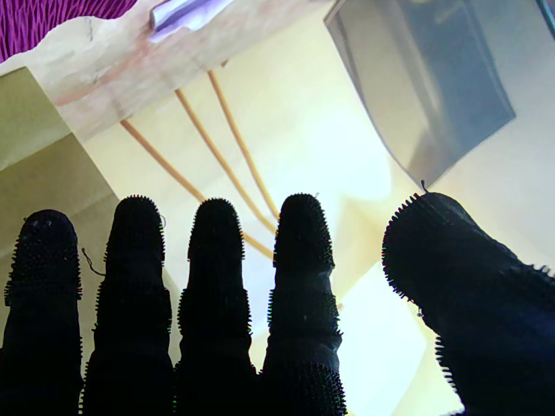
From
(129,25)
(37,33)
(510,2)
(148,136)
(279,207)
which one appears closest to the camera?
(37,33)

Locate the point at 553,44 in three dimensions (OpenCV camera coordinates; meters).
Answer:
(0.612, -0.369, 0.952)

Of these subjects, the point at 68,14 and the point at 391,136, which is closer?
the point at 68,14

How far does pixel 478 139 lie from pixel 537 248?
274 mm

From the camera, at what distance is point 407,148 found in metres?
0.771

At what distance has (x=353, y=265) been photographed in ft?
2.081

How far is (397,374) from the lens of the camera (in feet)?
2.008

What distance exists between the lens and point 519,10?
90.5cm

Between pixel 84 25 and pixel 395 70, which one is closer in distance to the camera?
pixel 84 25

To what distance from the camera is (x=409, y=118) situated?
776 mm

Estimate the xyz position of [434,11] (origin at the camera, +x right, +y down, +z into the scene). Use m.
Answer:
(0.301, -0.387, 0.797)

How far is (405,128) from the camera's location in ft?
2.533

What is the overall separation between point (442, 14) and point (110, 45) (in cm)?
73.5

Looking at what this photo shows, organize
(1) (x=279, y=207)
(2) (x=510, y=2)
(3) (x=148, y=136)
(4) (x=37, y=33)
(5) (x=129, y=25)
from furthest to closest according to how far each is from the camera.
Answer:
(2) (x=510, y=2) → (1) (x=279, y=207) → (3) (x=148, y=136) → (5) (x=129, y=25) → (4) (x=37, y=33)

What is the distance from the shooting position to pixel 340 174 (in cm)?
68.2

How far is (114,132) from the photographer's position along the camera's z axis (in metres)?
0.502

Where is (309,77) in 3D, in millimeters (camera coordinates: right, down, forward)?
(51, -226, 663)

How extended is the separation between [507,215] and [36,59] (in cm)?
91.8

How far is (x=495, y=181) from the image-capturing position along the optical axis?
2.870ft

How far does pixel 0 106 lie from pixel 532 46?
1.061 metres

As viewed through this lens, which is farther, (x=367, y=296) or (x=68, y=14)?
(x=367, y=296)

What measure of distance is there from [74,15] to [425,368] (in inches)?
27.09

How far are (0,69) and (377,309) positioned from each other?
594 mm
